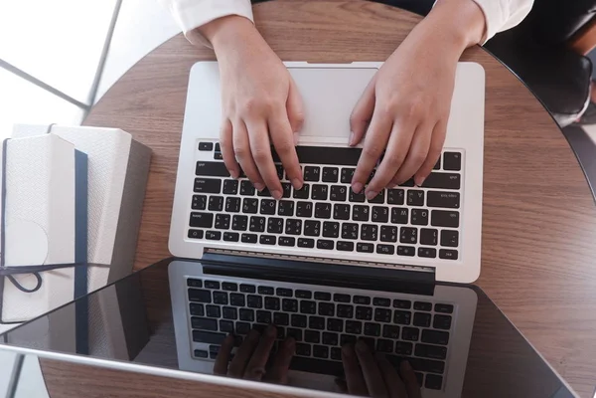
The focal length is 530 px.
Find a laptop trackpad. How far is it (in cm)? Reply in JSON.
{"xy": [330, 99], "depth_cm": 56.9}
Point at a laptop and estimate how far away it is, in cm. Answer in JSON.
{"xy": [330, 238], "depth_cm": 53.3}
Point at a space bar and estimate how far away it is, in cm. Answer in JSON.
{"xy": [325, 155], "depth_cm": 54.8}
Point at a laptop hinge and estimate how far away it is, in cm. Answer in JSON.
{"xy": [322, 273], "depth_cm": 52.6}
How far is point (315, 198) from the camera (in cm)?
54.2
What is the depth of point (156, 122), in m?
0.63
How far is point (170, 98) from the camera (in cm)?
63.3
